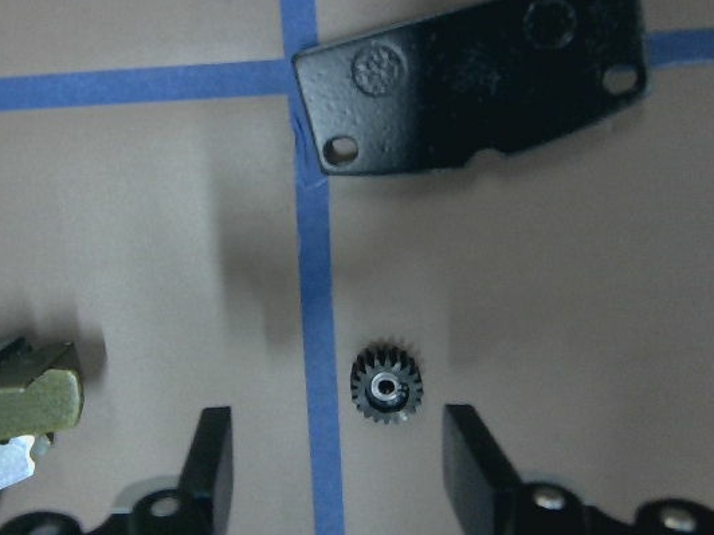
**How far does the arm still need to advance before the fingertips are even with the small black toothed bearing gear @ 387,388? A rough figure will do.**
0.03 m ahead.

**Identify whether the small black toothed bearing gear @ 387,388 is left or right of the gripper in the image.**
It's right for the small black toothed bearing gear @ 387,388.

